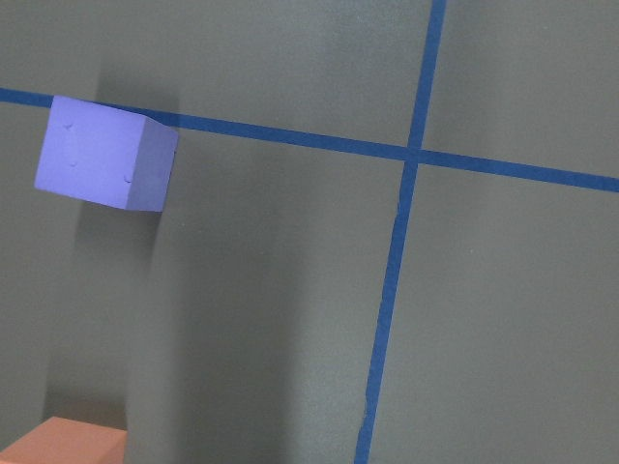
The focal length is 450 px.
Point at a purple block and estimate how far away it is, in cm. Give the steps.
Location: (106, 154)
Edge pixels: (96, 203), (117, 108)
Apparent span = sqrt((117 - 96)^2 + (203 - 108)^2) = 97 px
Actual span ≈ 6.0 cm
Distance from the camera = focal length * actual span / apparent span = 450 * 6.0 / 97 = 27.8 cm
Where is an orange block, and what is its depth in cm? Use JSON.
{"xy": [64, 443], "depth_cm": 31.1}
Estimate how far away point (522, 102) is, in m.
0.321
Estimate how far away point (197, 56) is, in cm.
33.0
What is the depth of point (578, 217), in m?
0.321
